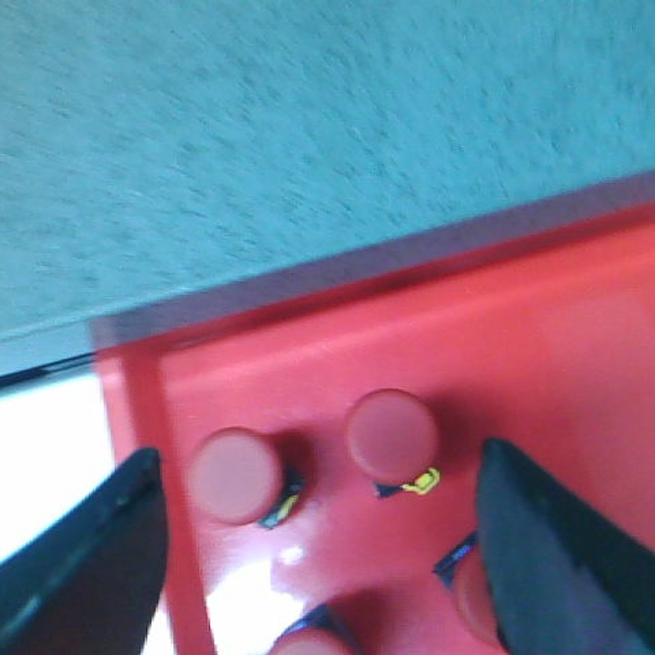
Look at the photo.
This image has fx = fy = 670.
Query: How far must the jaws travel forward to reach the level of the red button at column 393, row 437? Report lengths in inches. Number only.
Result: 5
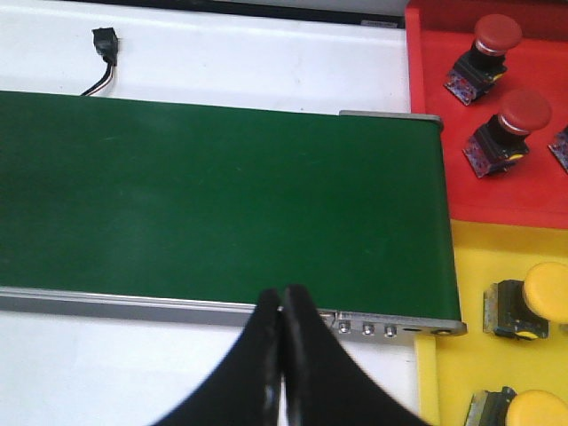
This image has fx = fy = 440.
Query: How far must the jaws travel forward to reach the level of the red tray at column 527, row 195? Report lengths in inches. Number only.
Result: 10
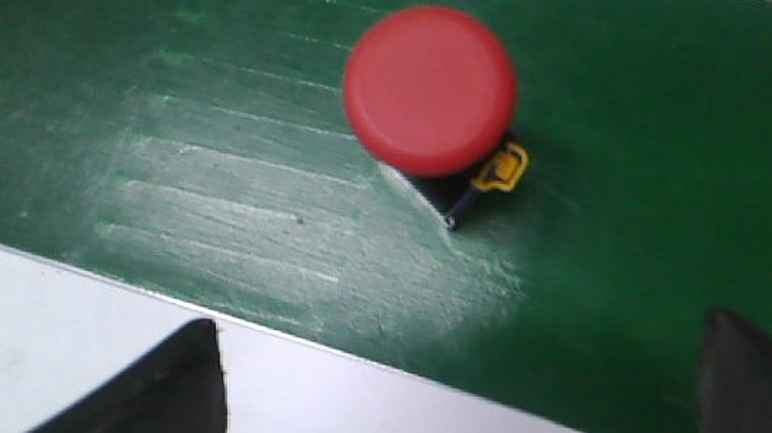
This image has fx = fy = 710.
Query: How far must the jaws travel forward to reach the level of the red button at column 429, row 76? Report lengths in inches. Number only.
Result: 2
